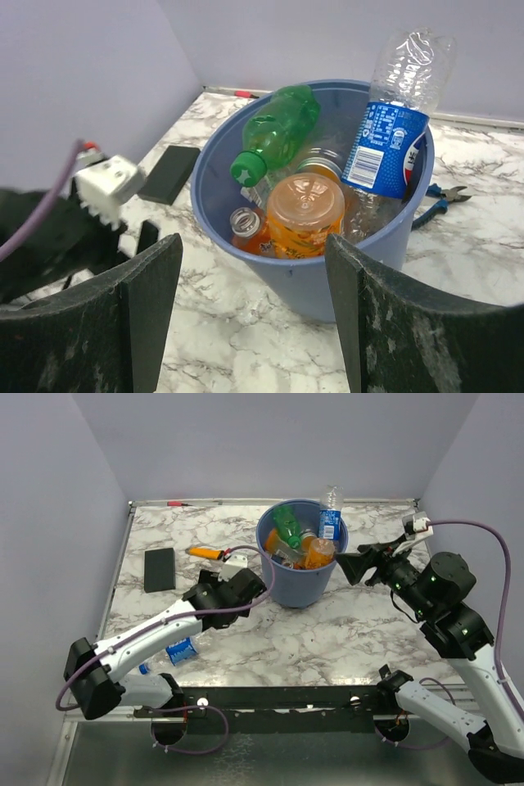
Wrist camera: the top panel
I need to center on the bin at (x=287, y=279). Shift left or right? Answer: right
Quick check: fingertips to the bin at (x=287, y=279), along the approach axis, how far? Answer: 2.2 inches
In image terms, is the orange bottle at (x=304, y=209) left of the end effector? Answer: no
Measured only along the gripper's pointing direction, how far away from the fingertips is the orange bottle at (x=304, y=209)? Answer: 2.9 inches
